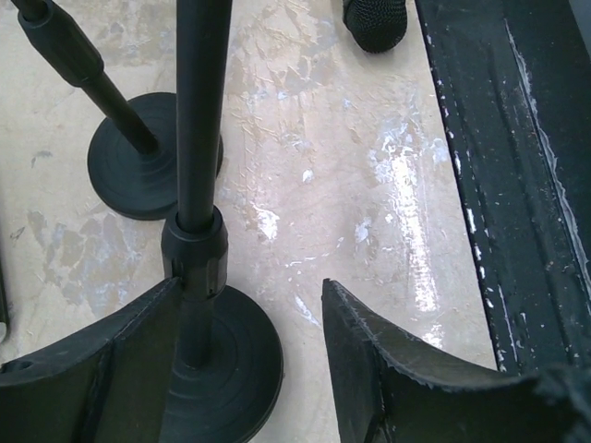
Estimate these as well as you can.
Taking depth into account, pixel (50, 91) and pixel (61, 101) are 1.7 centimetres apart.
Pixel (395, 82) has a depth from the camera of 32.8 centimetres.
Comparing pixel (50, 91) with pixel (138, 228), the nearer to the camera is pixel (138, 228).
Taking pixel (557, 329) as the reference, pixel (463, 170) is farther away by 4.0 centimetres.
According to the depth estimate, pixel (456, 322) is 26.6 centimetres from the camera.
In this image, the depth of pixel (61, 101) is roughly 34.6 centimetres.
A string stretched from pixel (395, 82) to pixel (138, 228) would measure 23.7 centimetres.
